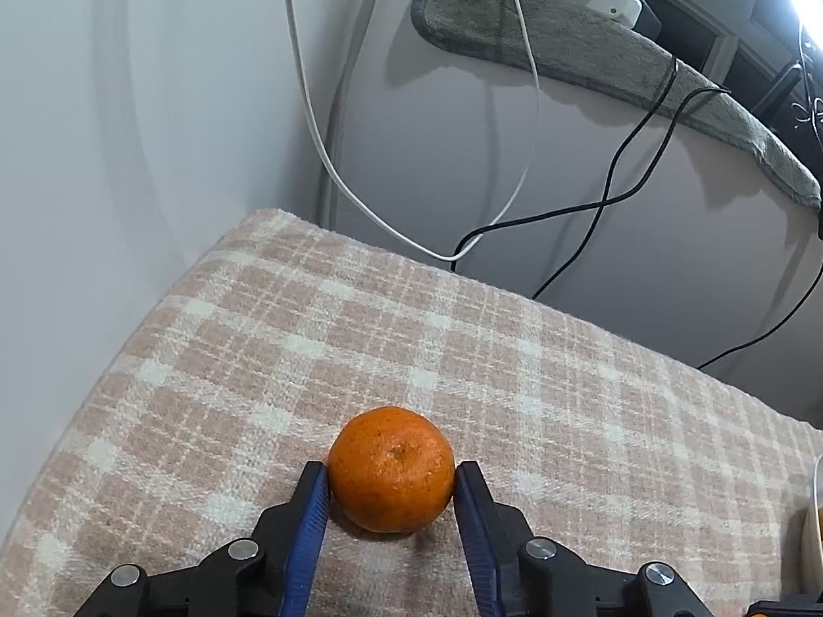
**Question:** In a right-to-left scan of the image, is the plaid cloth located at (x=565, y=393) met before or after the midpoint?
**Answer:** Before.

**Question:** Would the part of the plaid cloth located at (x=565, y=393) be in the half of this photo touching the neighbouring image if the neighbour went on the right?
**Answer:** Yes.

